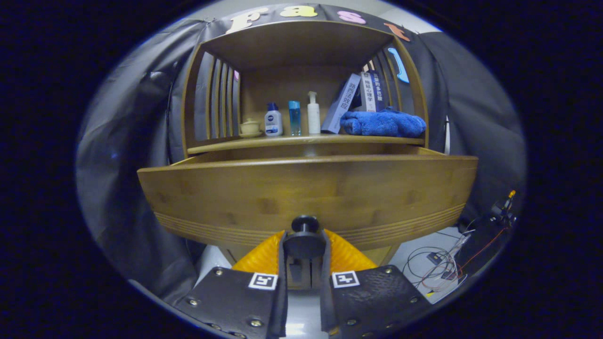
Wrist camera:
Find the distance between the tabletop at (306,140) and the camera. (Unit: cm)
26.8 cm
Distance of the drawer at (306,192) from the lens? (Unit: cm)
14.6 cm
Identify whichever of the surface at (385,217) and the surface at (322,142) lies farther from the camera.
the surface at (322,142)
Estimate the camera's range to the surface at (227,104). (Unit: cm)
45.6 cm
whats closer to the camera the surface at (193,179) or the surface at (311,70)
the surface at (193,179)
What distance separates the surface at (395,222) from the camera? (Unit: cm)
15.7 cm
Find the distance between the surface at (249,168) and the camera. (Unit: cm)
14.1 cm
